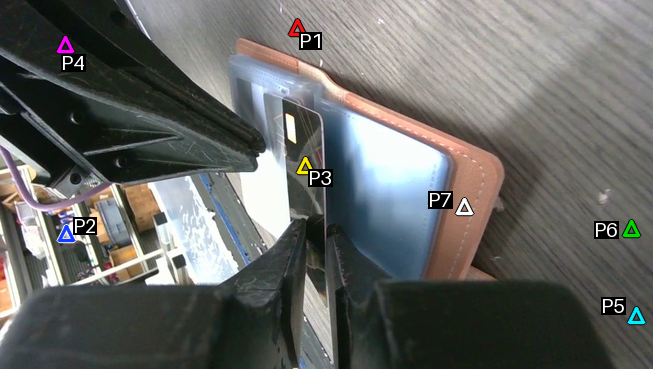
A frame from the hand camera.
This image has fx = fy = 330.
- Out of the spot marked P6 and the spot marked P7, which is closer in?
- The spot marked P6.
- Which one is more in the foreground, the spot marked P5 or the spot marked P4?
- The spot marked P5.
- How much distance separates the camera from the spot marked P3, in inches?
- Approximately 5.3 inches.
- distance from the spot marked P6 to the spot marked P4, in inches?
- Approximately 7.1 inches.
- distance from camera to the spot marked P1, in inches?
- Approximately 5.6 inches.
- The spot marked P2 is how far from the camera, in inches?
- Approximately 137.6 inches.
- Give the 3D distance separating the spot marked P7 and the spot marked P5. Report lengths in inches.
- Approximately 1.7 inches.
